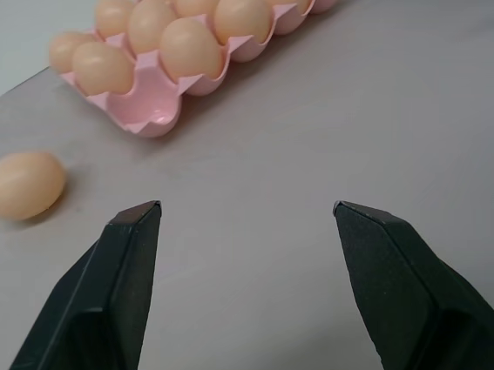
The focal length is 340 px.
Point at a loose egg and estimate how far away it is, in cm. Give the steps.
Pixel: (22, 185)
Edges: (6, 156), (39, 213)
Size in the image = √((39 - 6)² + (213 - 156)²) = 66 px
True size ≈ 3.9 cm
Distance = focal length × true size / size in the image = 340 × 3.9 / 66 = 20.1 cm
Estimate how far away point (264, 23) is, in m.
0.229
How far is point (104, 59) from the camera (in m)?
0.231
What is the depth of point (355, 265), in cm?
8.9
